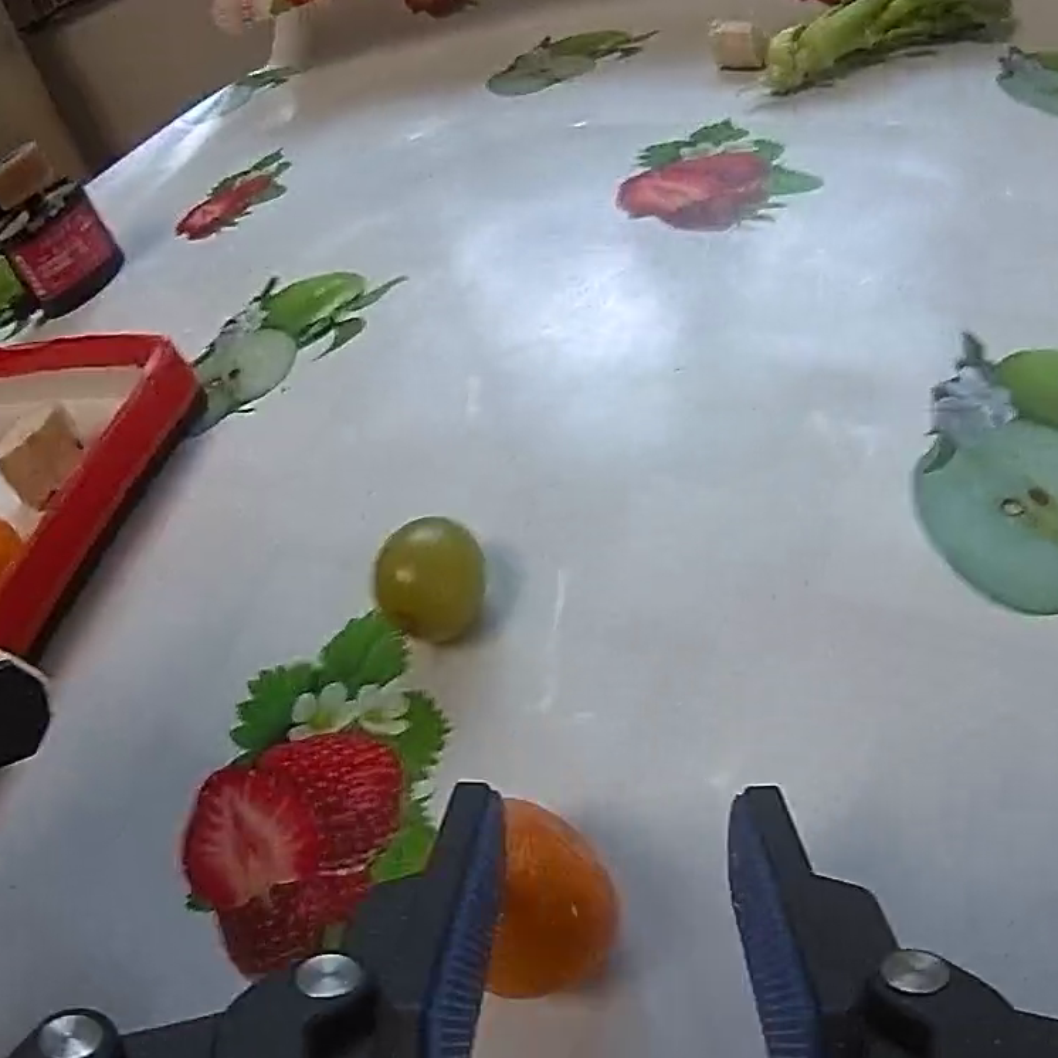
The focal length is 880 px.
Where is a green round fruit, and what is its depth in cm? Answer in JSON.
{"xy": [429, 585], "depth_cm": 18.7}
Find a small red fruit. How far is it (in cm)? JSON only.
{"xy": [351, 776], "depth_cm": 18.5}
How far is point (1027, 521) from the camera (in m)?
0.186
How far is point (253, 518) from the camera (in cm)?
24.4
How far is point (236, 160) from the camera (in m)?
0.453
